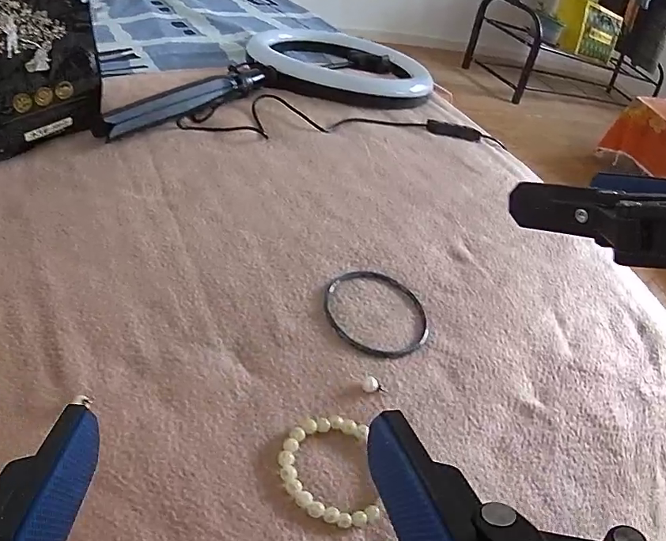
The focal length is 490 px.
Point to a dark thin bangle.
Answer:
[376, 314]

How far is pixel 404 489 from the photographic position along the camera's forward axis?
90 millimetres

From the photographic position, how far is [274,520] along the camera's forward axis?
20.2 cm

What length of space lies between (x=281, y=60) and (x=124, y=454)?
0.473 metres

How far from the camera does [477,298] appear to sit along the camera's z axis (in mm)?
348

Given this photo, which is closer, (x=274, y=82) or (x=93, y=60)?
(x=93, y=60)

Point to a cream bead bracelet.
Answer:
(327,472)

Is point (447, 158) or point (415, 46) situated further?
point (415, 46)

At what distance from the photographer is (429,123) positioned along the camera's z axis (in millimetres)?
547

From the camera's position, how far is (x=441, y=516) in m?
0.075

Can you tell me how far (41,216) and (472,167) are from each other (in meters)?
0.412

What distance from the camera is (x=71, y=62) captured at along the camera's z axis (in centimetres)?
34.8

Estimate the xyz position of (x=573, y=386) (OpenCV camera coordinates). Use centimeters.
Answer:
(17.4, 7.8, 31.0)

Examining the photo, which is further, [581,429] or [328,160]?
[328,160]

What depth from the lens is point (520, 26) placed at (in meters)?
1.907

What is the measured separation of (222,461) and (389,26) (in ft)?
6.637

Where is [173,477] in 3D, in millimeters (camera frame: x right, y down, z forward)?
(-71, 96, 203)

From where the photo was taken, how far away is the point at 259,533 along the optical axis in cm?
19.6

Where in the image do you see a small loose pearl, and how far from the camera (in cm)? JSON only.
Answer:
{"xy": [370, 385], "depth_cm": 26.4}

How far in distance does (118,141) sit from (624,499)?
48.6cm
